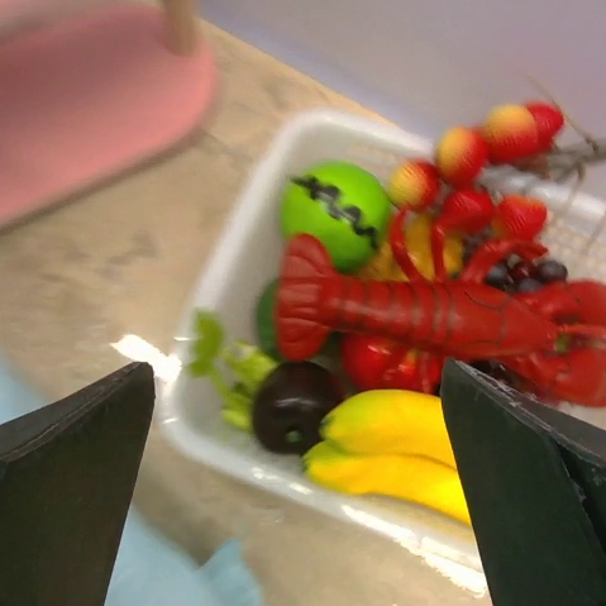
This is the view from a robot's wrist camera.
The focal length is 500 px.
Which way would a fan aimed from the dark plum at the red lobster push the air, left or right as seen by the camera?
right
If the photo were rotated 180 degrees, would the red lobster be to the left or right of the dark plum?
left
